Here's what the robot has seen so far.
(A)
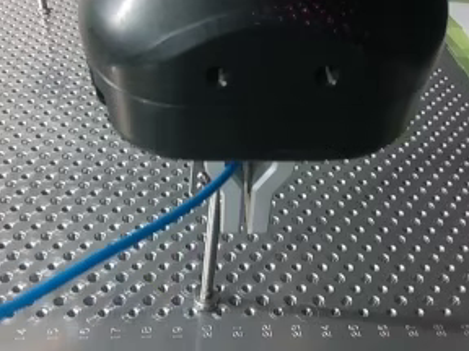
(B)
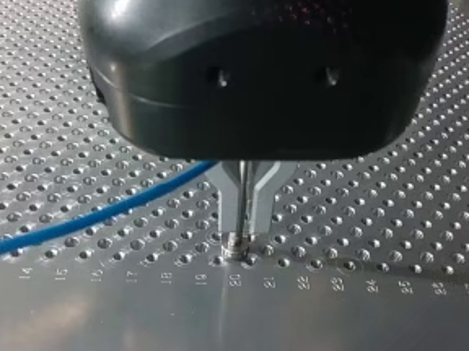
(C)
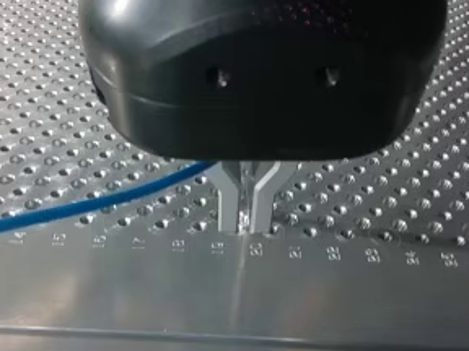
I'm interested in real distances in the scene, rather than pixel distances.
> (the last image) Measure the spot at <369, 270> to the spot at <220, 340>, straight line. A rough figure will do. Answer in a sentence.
The 3D distance between the spot at <369, 270> and the spot at <220, 340> comes to 9 cm.
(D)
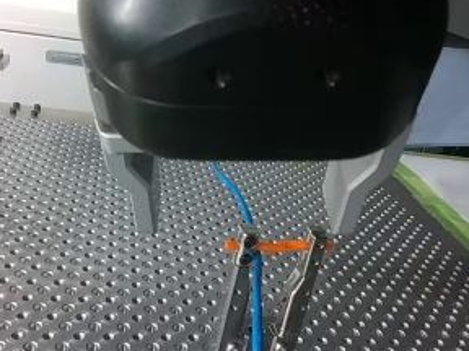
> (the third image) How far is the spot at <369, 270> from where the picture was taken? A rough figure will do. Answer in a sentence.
The camera sees the spot at <369, 270> at a depth of 25 cm.
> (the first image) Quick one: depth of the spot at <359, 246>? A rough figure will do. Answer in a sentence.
Measured from the camera, the spot at <359, 246> is 40 cm away.
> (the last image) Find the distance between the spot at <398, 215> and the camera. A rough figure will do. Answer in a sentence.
The camera sees the spot at <398, 215> at a depth of 62 cm.
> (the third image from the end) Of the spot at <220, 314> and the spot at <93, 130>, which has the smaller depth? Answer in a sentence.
Of the two, the spot at <220, 314> and the spot at <93, 130>, the one nearest the camera is the spot at <220, 314>.
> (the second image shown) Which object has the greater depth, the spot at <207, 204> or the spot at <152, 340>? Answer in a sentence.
Between the spot at <207, 204> and the spot at <152, 340>, the object deeper in the scene is the spot at <207, 204>.
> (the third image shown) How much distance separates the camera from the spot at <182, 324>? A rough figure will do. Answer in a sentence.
The distance between the camera and the spot at <182, 324> comes out to 21 cm.
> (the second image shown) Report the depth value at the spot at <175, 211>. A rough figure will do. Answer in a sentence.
Measured from the camera, the spot at <175, 211> is 33 cm away.
